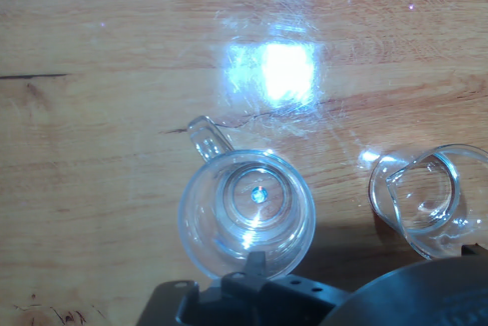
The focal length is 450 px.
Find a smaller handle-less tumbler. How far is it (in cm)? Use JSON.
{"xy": [442, 195], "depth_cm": 42.4}
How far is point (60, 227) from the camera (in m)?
0.430
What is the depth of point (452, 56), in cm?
42.3
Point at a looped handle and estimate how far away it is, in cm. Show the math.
Location: (212, 144)
Opposite edges: (193, 120), (219, 154)
Size in pixels = √((219 − 193)² + (154 − 120)²) = 43 px
True size ≈ 4.1 cm
Distance = focal length × true size ÷ size in pixels = 450 × 4.1 ÷ 43 = 42.9 cm
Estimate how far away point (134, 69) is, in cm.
42.6
